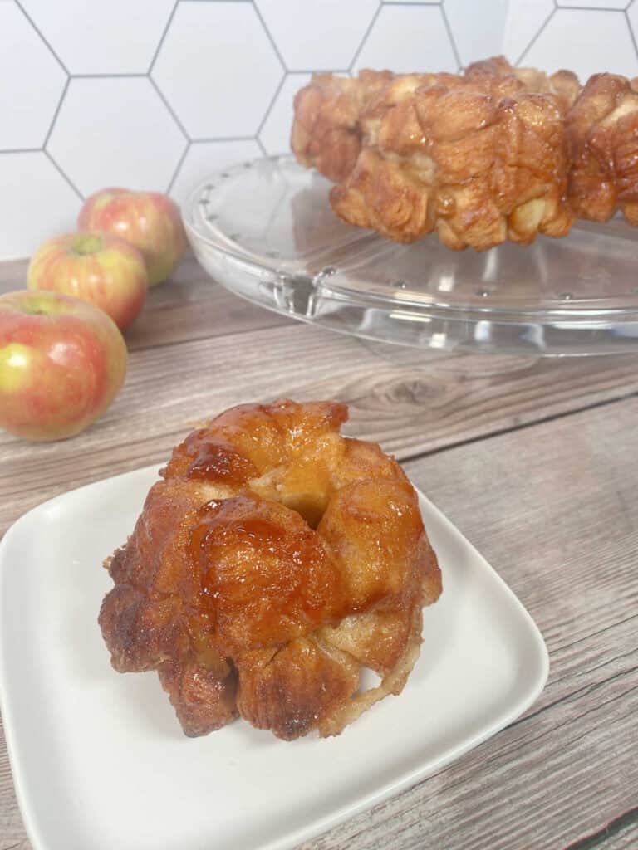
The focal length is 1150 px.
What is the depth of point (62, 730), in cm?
42.6
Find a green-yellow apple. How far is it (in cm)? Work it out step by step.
Pixel: (93, 273)
Edge pixels: (35, 252), (145, 290)
Span in pixels = √((145 − 35)² + (290 − 252)²) = 116 px
True span ≈ 6.4 cm
Distance from the camera = focal length × true span / span in pixels = 1150 × 6.4 / 116 = 63.4 cm
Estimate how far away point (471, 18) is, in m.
0.797
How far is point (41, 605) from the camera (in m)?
0.457
